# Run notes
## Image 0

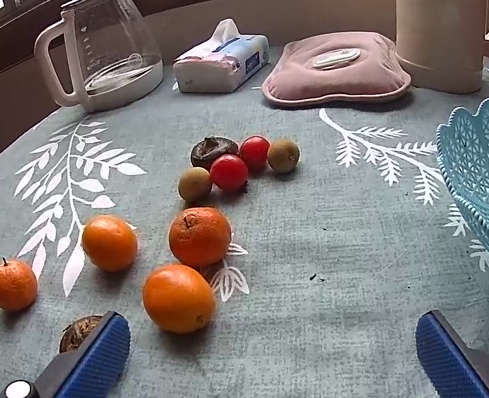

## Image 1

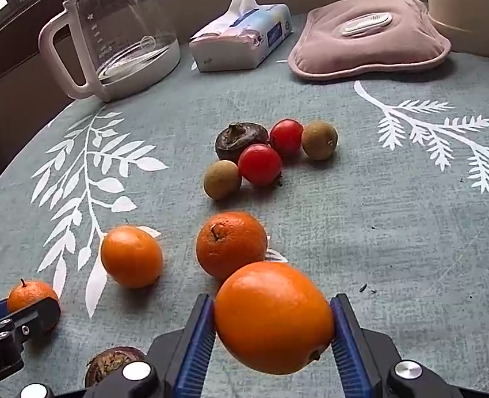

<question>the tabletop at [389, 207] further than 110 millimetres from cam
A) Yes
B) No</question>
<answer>A) Yes</answer>
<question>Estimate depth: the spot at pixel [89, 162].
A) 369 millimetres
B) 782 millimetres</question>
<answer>A) 369 millimetres</answer>
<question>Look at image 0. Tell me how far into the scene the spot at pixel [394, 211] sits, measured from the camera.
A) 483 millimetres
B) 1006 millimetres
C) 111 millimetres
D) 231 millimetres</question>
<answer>D) 231 millimetres</answer>
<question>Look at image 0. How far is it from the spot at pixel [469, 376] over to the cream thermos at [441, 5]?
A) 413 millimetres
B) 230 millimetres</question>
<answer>A) 413 millimetres</answer>
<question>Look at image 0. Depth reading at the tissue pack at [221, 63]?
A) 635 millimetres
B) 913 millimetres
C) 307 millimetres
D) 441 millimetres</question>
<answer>D) 441 millimetres</answer>
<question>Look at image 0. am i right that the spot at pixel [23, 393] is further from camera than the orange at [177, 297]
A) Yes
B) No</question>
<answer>B) No</answer>
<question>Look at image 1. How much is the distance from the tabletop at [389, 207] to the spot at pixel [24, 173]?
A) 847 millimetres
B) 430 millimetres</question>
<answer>B) 430 millimetres</answer>
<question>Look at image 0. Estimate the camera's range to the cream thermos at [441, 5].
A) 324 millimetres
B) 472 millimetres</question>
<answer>A) 324 millimetres</answer>
